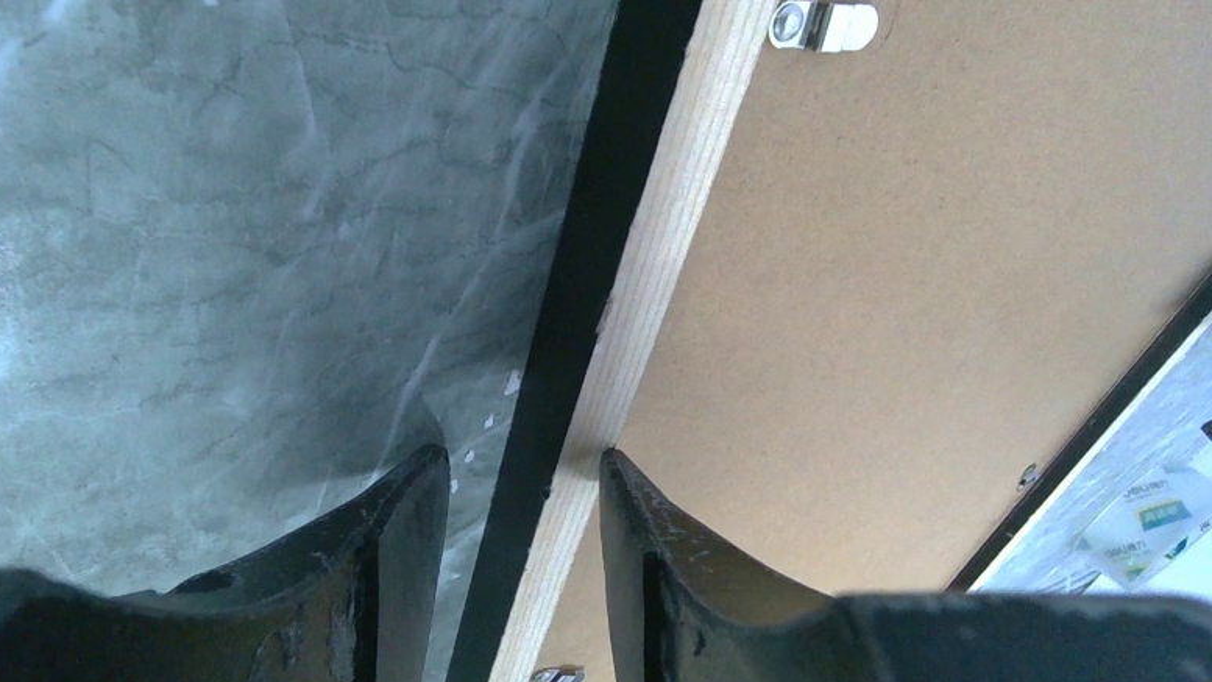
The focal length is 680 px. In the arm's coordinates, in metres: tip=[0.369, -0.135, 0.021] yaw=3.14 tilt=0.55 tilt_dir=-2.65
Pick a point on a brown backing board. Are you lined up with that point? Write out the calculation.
Brown backing board: pixel (952, 253)
Spot straight below the gripper: (500, 429)
Gap right in the picture ≈ 0.136 m
Gap up in the picture ≈ 0.019 m
Picture right, in the arm's axes = (cos(yaw), sin(yaw)) = (cos(3.14), sin(3.14)) = (-1.000, 0.002)
Picture up, in the arm's axes = (-sin(yaw), cos(yaw)) = (-0.002, -1.000)
Move = gap right × picture right + gap up × picture up = 0.136 × (-1.000, 0.002) + 0.019 × (-0.002, -1.000) = (-0.136, -0.019) m
New position = tip + move = (0.369, -0.135) + (-0.136, -0.019) = (0.233, -0.154) m
Distance to move = √((-0.136)² + (-0.019)²) = 0.137 m
Lined up (within 0.02 m)? 0.137 ≥ 0.02, so no
